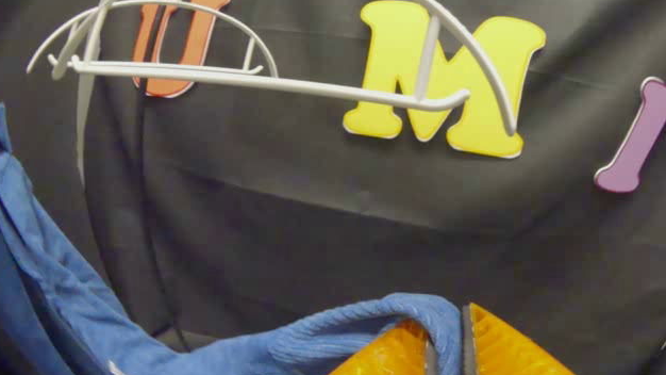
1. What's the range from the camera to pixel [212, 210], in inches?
Around 30.4 in
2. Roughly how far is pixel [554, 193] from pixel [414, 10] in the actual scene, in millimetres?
Around 495 mm
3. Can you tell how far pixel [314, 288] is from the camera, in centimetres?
Around 77.8 cm
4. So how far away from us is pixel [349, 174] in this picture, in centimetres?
Around 67.3 cm
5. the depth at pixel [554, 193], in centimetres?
Around 57.3 cm
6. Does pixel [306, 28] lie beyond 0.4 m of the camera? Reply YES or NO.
YES
